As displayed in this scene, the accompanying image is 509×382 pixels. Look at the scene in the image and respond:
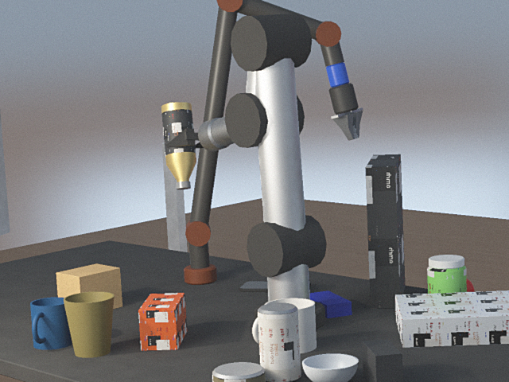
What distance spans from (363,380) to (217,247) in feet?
16.467

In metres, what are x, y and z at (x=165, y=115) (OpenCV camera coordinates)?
(-0.185, -0.156, 2.600)

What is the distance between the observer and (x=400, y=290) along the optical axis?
2.527 meters

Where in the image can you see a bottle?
(178, 154)

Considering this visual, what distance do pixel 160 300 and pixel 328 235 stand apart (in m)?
4.924

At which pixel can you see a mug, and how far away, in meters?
(50, 324), 2.321 meters

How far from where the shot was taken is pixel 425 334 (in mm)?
2213

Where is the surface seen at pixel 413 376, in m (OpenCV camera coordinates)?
(0.260, 0.302, 2.049)

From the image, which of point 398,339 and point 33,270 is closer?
point 398,339

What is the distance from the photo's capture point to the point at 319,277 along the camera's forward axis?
2.829 m

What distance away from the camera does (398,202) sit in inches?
99.31

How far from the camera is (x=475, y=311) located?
7.346 ft

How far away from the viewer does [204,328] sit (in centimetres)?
242.7

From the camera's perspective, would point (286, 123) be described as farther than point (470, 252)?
No

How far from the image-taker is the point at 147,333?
228.1cm

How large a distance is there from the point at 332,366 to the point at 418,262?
172.12 inches

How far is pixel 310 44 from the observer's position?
235.1cm

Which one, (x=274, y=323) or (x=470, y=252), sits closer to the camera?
(x=274, y=323)

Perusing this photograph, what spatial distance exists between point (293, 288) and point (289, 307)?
326 mm
